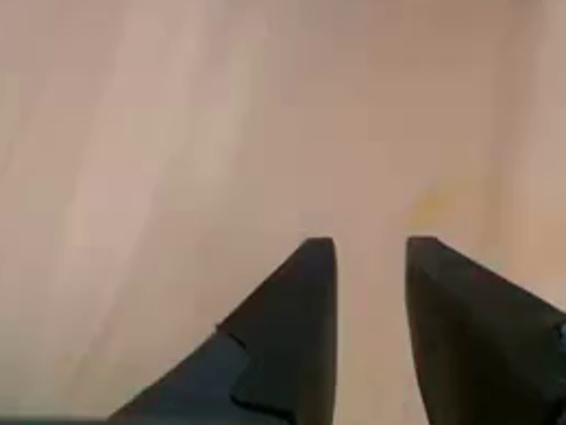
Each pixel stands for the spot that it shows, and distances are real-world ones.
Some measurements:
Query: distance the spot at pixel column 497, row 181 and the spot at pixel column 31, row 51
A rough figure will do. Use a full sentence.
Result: The distance of the spot at pixel column 497, row 181 from the spot at pixel column 31, row 51 is about 6 inches.
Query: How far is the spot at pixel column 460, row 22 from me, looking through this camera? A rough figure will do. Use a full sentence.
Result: The distance between the camera and the spot at pixel column 460, row 22 comes out to 10 inches.
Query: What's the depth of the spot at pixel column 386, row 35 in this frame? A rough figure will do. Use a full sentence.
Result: From the lens, the spot at pixel column 386, row 35 is about 10 inches away.
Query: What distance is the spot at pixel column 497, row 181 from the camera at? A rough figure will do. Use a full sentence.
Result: The distance from the camera to the spot at pixel column 497, row 181 is 10 inches.
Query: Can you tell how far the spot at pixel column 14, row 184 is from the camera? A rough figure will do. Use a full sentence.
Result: Along the camera's viewing axis, the spot at pixel column 14, row 184 is 9 inches out.
